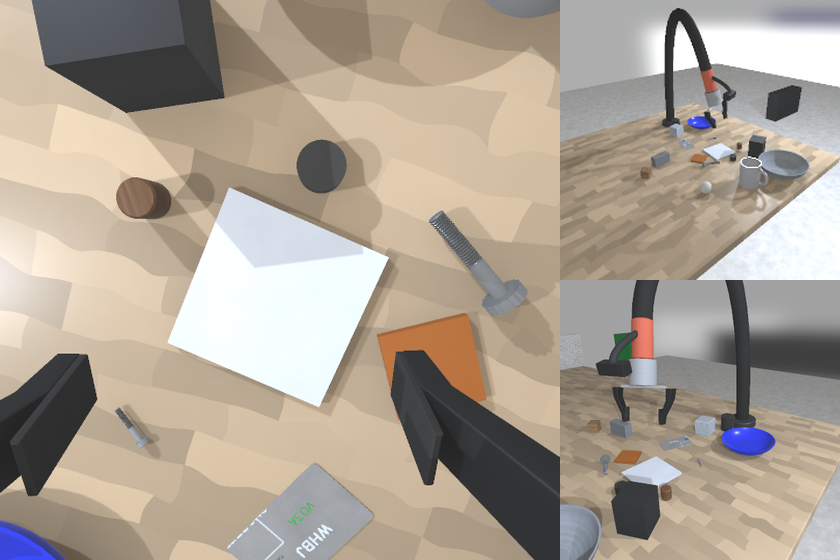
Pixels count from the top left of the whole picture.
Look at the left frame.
How much more forward travel do the fingers need to be level with the tile at [276, 298], in centimetres? Format: JSON

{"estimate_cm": 12.3}

What direction, left or right, puts the gripper in line with the cap at [322, 166]? Format: JSON

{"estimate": "right"}

side-to-side offset of the tile at [276, 298] from fingertips
Measure in centimetres. Format: JSON Use signs: + is right.

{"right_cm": 0.6}

Would the gripper still be short of the cylinder at [143, 198] after advancing 20 centimeters in the direction it points? Format: JSON

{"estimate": false}

Shift needed to aim at the cylinder at [143, 198], excluding any forward motion, in centimetres? Format: JSON Positive means right and down.

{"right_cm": -6.3, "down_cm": -2.4}

Is the bolt at [498, 290] sitting left or right of the fingertips? Format: JSON

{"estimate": "right"}

